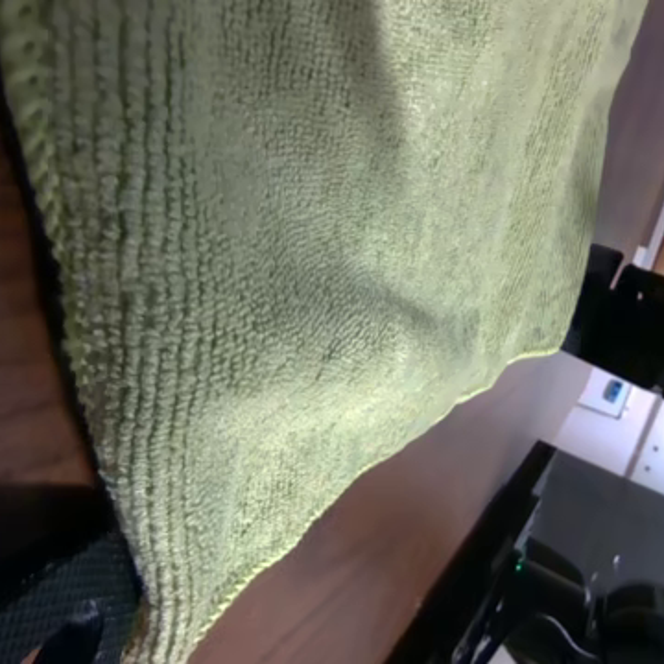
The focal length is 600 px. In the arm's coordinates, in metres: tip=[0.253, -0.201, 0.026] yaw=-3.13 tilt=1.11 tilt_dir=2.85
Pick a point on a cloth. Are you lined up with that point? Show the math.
Cloth: at (312, 240)
Where the gripper would land if lowered vertically: (228, 456)
Error right in the image ≈ 0.033 m
Error up in the image ≈ 0.026 m
Image right, in the arm's axes = (cos(yaw), sin(yaw)) = (cos(-3.13), sin(-3.13)) = (-1.000, -0.012)
Image up, in the arm's axes = (-sin(yaw), cos(yaw)) = (0.012, -1.000)
Move = error right × image right + error up × image up = 0.033 × (-1.000, -0.012) + 0.026 × (0.012, -1.000) = (-0.033, -0.026) m
Target = tip + move = (0.253, -0.201) + (-0.033, -0.026) = (0.220, -0.227) m
Length of the move = √((-0.033)² + (-0.026)²) = 0.042 m
Lined up (within 0.02 m)? 0.042 ≥ 0.02, so no
